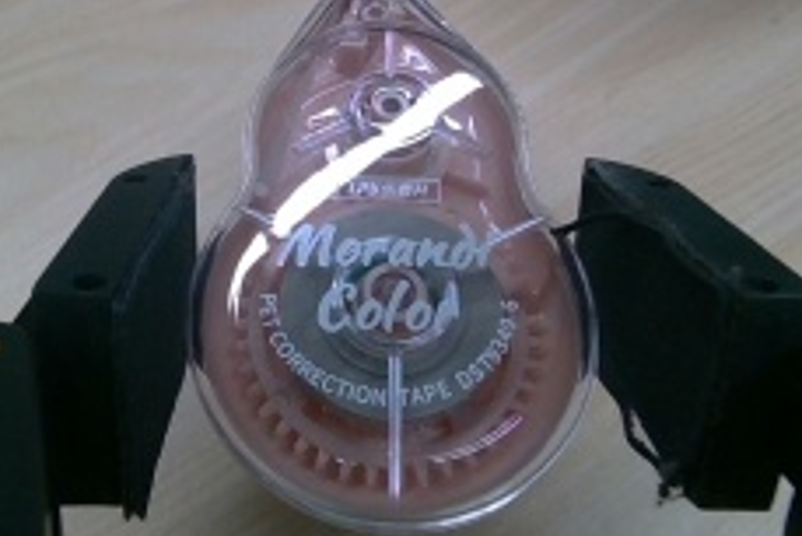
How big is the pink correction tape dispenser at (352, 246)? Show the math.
Actual span ~ 5.3 cm
Opposite edges: (250, 123), (538, 471)
Span in the image = sqrt((538 - 250)**2 + (471 - 123)**2) = 452 px
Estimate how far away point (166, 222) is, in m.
0.09
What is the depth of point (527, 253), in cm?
8.4
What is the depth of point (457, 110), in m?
0.09
